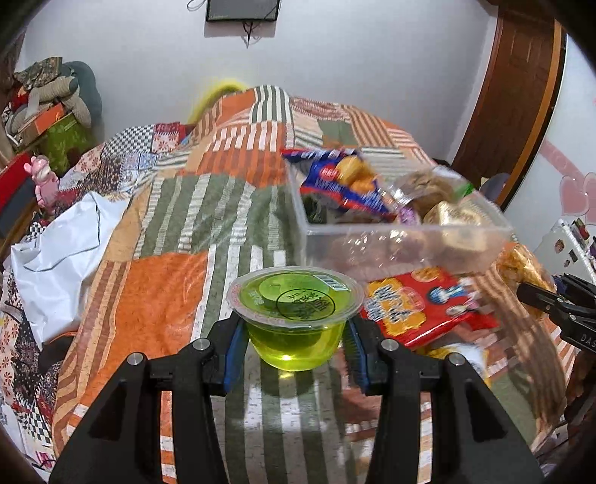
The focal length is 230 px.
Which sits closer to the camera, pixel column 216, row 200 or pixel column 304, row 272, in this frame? pixel column 304, row 272
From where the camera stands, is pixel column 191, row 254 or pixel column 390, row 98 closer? pixel column 191, row 254
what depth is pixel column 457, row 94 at 1384 mm
